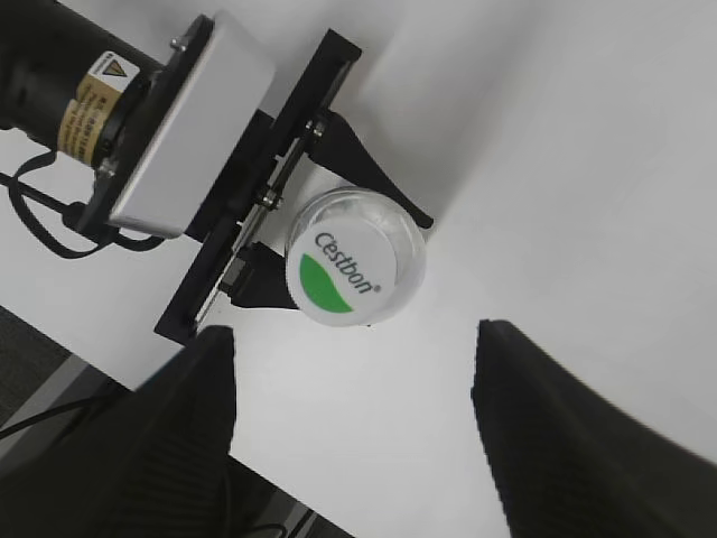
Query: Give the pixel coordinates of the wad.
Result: I don't see the wad anywhere in the frame.
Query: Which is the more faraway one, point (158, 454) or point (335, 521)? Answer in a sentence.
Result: Between point (158, 454) and point (335, 521), the object deeper in the scene is point (335, 521).
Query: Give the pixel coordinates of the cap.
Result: (350, 272)
